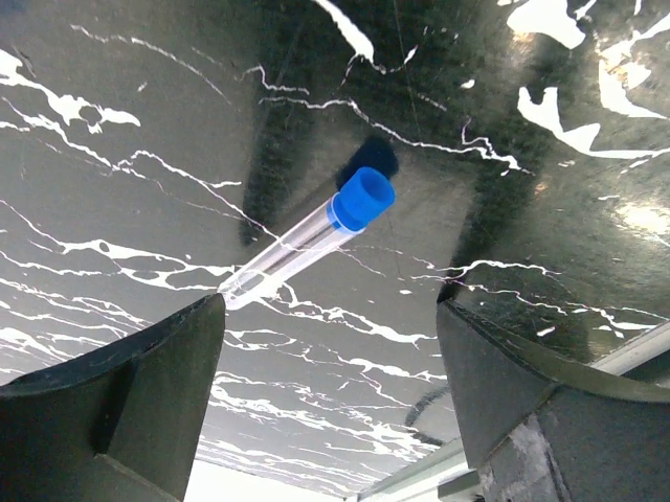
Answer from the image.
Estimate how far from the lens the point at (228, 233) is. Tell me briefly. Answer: Estimated at 14.2 centimetres.
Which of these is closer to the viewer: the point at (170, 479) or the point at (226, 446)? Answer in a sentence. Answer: The closer one is the point at (170, 479).
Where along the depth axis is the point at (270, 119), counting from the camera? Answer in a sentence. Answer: I'd estimate 10.4 centimetres.
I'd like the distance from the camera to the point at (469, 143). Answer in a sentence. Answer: Its depth is about 9.8 centimetres.
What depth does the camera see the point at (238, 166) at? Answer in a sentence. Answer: It's about 11.8 centimetres away.
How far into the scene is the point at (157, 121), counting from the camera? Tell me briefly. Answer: About 11.1 centimetres.
